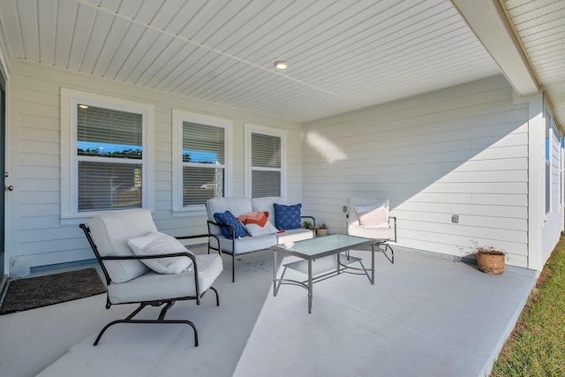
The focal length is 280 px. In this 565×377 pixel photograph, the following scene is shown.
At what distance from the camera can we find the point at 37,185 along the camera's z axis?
3.62m

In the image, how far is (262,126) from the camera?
19.7ft

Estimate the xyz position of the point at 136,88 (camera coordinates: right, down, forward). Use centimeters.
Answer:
(-226, -155, 436)

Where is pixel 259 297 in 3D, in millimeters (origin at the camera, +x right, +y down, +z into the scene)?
(-230, 1111, 2881)

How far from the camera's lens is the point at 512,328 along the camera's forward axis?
2.36m

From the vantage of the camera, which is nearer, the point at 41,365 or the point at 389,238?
the point at 41,365

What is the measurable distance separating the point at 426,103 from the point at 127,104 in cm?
468

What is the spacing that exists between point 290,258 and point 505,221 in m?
2.99

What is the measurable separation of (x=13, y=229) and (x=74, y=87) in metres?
1.98

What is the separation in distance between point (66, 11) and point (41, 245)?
286 centimetres

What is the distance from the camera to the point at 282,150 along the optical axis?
6391mm

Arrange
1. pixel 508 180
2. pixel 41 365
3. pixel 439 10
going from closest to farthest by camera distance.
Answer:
pixel 41 365, pixel 439 10, pixel 508 180

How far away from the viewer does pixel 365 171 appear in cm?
538

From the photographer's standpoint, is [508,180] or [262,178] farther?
[262,178]

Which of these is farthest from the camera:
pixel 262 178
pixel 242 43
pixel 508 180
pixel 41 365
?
pixel 262 178

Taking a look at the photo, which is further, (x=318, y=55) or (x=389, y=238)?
(x=389, y=238)

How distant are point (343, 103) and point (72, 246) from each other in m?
4.84

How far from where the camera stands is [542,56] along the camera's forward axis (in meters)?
2.92

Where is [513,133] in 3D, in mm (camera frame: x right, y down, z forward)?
(3029, -718, 3695)

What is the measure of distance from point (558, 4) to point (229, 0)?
259 cm

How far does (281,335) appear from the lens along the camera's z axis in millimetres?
2150

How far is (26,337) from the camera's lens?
2.13m

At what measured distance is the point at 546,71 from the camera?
327cm
